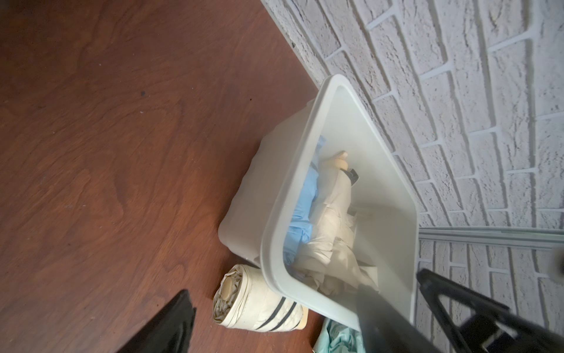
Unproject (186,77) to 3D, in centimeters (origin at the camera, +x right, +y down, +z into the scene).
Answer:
(-11.7, -12.6, 25.4)

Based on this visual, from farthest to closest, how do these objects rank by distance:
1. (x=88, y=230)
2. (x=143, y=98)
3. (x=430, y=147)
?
(x=430, y=147), (x=143, y=98), (x=88, y=230)

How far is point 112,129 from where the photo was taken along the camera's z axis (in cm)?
20.0

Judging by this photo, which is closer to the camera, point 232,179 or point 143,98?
point 143,98

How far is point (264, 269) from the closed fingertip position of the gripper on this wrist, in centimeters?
3.8

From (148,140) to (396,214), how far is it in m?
0.40

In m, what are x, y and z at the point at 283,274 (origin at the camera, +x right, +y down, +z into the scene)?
(0.004, 0.059, 0.135)

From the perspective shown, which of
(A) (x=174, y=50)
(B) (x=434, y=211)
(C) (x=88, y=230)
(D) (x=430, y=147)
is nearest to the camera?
(C) (x=88, y=230)

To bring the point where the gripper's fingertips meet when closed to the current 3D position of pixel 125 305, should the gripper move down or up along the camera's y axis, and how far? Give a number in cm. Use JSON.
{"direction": "down", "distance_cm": 6.3}

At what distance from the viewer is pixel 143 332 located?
0.07 metres

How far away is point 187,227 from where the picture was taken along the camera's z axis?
9.31 inches

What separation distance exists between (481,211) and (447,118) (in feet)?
1.25

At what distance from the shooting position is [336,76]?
0.21m

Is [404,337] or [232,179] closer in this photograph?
[404,337]

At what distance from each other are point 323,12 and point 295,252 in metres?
0.40

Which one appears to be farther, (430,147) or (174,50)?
(430,147)

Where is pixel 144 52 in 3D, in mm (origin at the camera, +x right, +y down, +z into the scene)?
(-152, -139, 226)

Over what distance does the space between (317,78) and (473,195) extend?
552mm

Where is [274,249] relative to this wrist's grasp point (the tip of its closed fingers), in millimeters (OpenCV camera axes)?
(-2, -8, 36)

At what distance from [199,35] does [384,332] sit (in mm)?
345

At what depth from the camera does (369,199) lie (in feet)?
1.23

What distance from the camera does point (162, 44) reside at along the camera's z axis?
0.24 meters

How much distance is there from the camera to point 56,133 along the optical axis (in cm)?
17.5

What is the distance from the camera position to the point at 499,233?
633 mm

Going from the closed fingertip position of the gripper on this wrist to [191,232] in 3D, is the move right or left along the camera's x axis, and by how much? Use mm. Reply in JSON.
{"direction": "left", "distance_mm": 105}

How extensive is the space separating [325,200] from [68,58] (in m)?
0.30

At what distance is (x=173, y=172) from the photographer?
0.23m
